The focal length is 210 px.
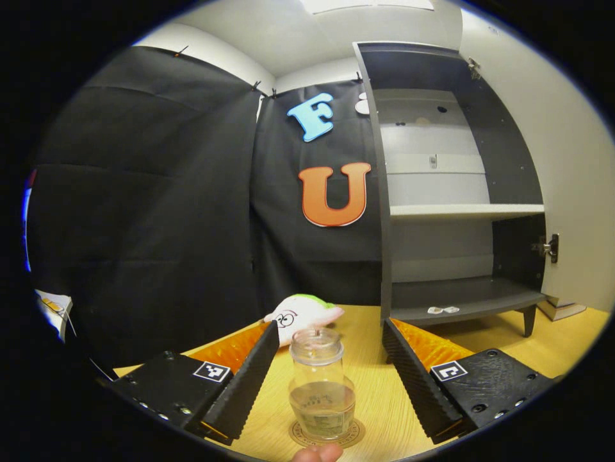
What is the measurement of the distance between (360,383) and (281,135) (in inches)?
41.37

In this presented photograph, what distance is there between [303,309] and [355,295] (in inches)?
12.99

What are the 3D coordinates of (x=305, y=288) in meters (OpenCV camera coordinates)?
(-0.011, 0.263, 0.801)

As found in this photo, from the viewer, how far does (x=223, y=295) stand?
0.745m

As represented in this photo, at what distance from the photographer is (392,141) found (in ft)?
1.787

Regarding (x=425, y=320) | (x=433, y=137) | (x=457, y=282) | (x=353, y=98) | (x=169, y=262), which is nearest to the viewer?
(x=425, y=320)

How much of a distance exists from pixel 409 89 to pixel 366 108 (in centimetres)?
24.5

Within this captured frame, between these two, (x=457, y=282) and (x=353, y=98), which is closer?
(x=457, y=282)

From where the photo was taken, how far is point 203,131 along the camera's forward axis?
2.278 ft

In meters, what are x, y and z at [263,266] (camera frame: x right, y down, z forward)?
(-0.195, 0.175, 0.872)

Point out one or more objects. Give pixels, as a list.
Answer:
- coaster (357,434)
- bottle (319,391)

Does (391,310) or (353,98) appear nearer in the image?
(391,310)

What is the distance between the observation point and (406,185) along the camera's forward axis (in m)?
0.529

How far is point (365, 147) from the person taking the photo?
28.65 inches

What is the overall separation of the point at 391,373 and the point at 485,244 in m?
0.449

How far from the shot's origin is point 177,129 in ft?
1.981

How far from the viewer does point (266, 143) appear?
88.5 centimetres

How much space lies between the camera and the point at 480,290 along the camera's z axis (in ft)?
1.011
